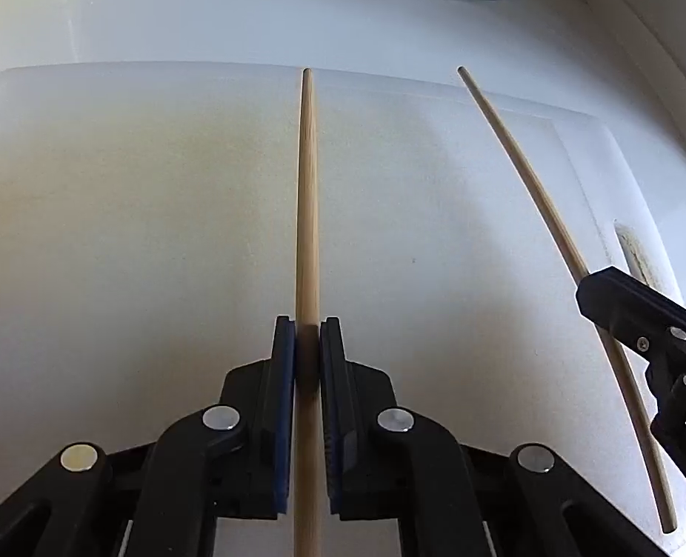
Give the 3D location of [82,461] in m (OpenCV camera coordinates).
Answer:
(-0.044, 0.034, 0.066)

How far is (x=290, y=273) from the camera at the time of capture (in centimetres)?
17.1

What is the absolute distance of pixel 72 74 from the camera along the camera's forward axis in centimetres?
19.0

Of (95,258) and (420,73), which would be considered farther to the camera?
(420,73)

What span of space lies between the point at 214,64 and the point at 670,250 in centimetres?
30.5

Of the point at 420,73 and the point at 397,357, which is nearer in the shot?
the point at 397,357

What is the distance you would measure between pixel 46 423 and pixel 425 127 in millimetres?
214

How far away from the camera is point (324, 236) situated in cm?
18.0

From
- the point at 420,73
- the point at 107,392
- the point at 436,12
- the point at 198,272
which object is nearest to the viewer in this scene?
the point at 107,392

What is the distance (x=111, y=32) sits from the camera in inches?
8.70

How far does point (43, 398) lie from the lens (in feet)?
0.42

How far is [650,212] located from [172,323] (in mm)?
279

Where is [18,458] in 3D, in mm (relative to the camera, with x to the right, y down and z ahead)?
(-108, 67, 118)

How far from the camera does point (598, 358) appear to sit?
0.19 meters

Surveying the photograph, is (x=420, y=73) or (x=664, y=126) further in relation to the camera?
(x=664, y=126)

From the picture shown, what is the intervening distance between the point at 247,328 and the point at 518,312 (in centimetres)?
11.3

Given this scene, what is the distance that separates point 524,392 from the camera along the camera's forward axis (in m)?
0.17

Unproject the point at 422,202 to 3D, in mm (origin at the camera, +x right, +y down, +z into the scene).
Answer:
(36, -33, 199)

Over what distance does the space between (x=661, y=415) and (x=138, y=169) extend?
20.7 centimetres

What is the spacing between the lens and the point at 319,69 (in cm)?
22.4

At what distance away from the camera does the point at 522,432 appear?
0.535ft

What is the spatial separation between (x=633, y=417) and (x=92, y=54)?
1.068 feet

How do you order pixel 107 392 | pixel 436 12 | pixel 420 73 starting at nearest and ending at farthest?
pixel 107 392
pixel 420 73
pixel 436 12
